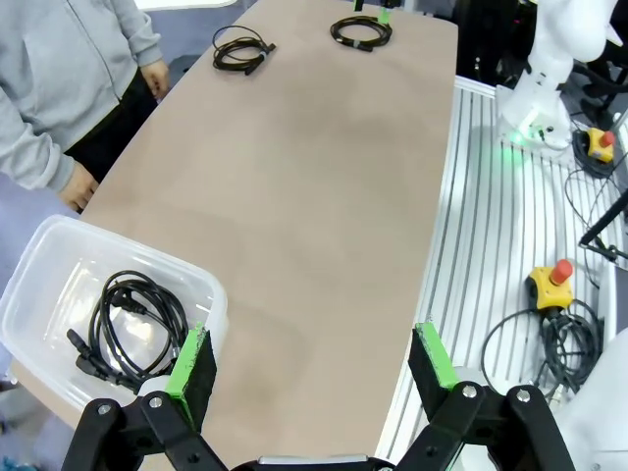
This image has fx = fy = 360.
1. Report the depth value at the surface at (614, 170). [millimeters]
About 759 mm
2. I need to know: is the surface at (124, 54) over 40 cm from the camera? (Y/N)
Y
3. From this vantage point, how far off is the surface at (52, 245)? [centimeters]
About 43.8 cm
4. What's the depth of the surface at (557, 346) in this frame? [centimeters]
About 55.0 cm
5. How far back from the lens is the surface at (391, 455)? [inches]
About 19.9 in
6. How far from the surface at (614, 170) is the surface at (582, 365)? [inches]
About 24.5 in
